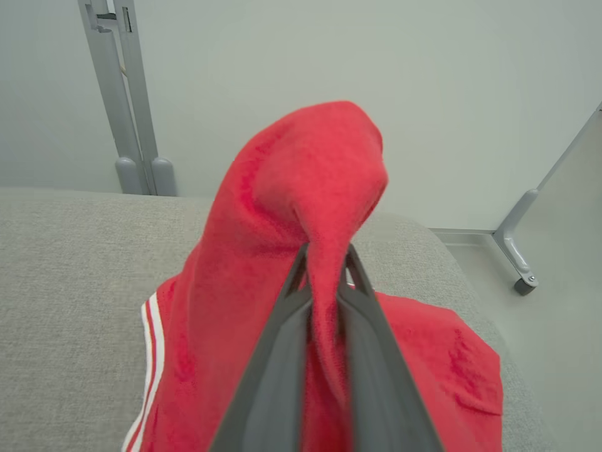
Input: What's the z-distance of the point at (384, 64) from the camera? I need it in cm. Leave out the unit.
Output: 58.3
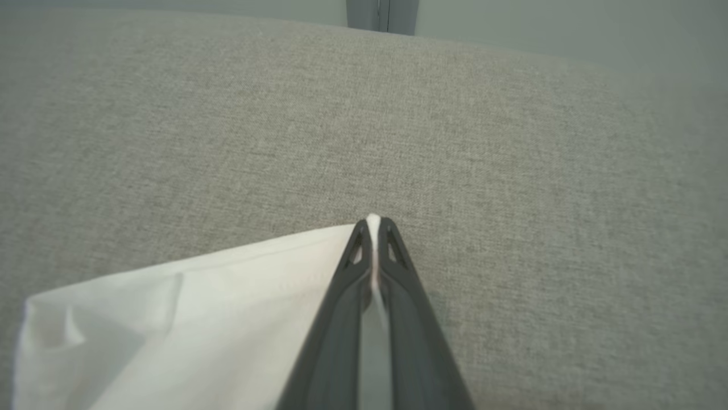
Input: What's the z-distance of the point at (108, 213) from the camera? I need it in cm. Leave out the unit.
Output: 11.8
